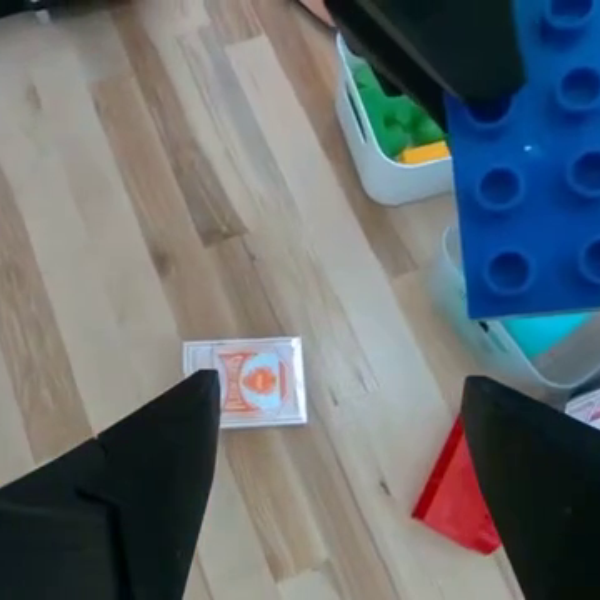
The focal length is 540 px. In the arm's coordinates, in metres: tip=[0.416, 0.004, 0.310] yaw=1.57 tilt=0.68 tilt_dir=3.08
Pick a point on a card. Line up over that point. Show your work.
Card: at (245, 382)
Going straight down, the gripper lands at: (287, 456)
Error right in the picture: about -0.032 m
Error up in the picture: about 0.053 m
Picture right, in the arm's axes = (cos(yaw), sin(yaw)) = (cos(1.57), sin(1.57)) = (0.001, 1.000)
Picture up, in the arm's axes = (-sin(yaw), cos(yaw)) = (-1.000, 0.001)
Move = error right * picture right + error up * picture up = -0.032 * (0.001, 1.000) + 0.053 * (-1.000, 0.001) = (-0.053, -0.032) m
Target = tip + move = (0.416, 0.004) + (-0.053, -0.032) = (0.363, -0.028) m
Length of the move = sqrt((-0.053)^2 + (-0.032)^2) = 0.062 m
Lined up already (within 0.02 m)? 0.062 >= 0.02, so no
